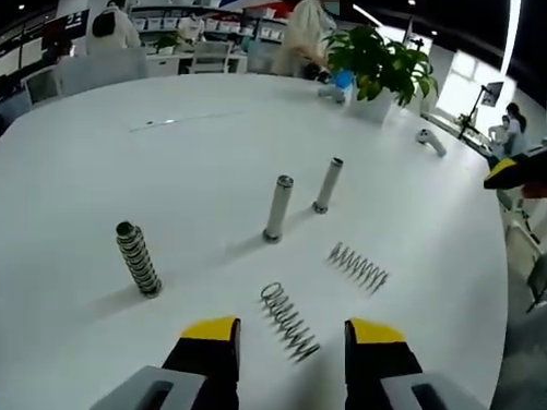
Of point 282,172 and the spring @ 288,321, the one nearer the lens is the spring @ 288,321.
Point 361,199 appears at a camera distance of 10.7 inches.
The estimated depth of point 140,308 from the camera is 4.8 inches.
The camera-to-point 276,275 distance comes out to 6.5 inches.
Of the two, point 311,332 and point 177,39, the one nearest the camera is point 311,332.
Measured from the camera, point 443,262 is 8.0 inches away.
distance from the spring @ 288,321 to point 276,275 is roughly 1.5 inches
